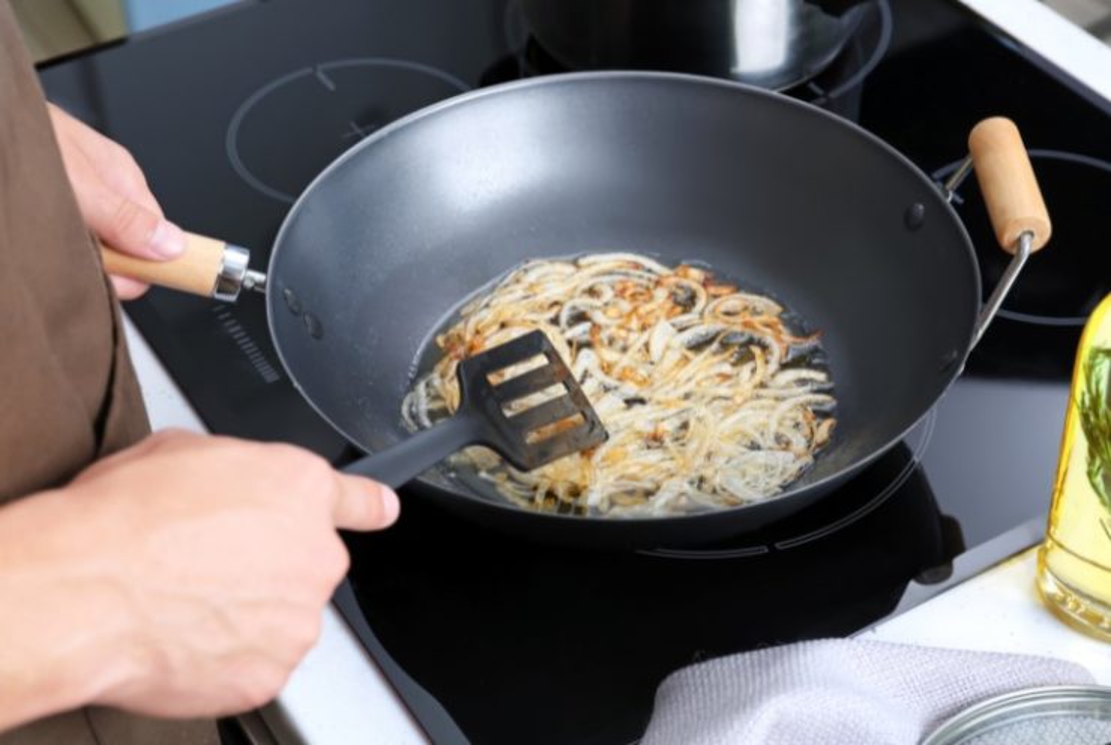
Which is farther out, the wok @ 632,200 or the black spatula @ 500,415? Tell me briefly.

It would be the wok.

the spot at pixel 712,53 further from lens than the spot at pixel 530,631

yes

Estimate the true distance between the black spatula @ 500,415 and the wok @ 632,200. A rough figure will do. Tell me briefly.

That's roughly 26 cm.

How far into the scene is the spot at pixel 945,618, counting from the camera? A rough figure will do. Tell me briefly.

Its depth is about 90 cm.

